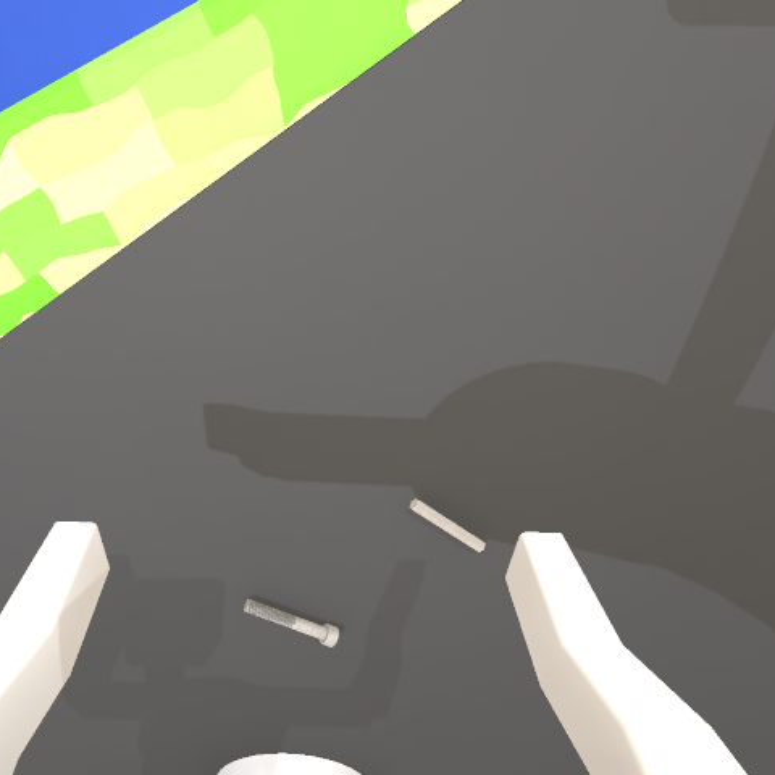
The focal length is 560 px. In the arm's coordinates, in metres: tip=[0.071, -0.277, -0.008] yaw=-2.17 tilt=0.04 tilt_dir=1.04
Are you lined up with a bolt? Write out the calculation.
Bolt: at (296, 622)
Going straight down, the gripper lands at: (316, 417)
Offset right in the image ≈ -0.006 m
Offset up in the image ≈ -0.098 m
Image right, in the arm's axes = (cos(yaw), sin(yaw)) = (cos(-2.17), sin(-2.17)) = (-0.564, -0.826)
Image up, in the arm's axes = (-sin(yaw), cos(yaw)) = (0.826, -0.564)
Move = offset right × image right + offset up × image up = -0.006 × (-0.564, -0.826) + (-0.098) × (0.826, -0.564) = (-0.078, 0.060) m
Target = tip + move = (0.071, -0.277) + (-0.078, 0.060) = (-0.007, -0.217) m
Distance to move = √((-0.078)² + 0.060²) = 0.098 m
Lined up (within 0.02 m)? 0.098 ≥ 0.02, so no
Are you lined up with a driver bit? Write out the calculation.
Driver bit: at (446, 525)
Going straight down, the gripper lands at: (316, 417)
Offset right in the image ≈ 0.043 m
Offset up in the image ≈ -0.040 m
Image right, in the arm's axes = (cos(yaw), sin(yaw)) = (cos(-2.17), sin(-2.17)) = (-0.564, -0.826)
Image up, in the arm's axes = (-sin(yaw), cos(yaw)) = (0.826, -0.564)
Move = offset right × image right + offset up × image up = 0.043 × (-0.564, -0.826) + (-0.040) × (0.826, -0.564) = (-0.057, -0.013) m
Target = tip + move = (0.071, -0.277) + (-0.057, -0.013) = (0.014, -0.290) m
Distance to move = √((-0.057)² + (-0.013)²) = 0.058 m
Lined up (within 0.02 m)? 0.058 ≥ 0.02, so no
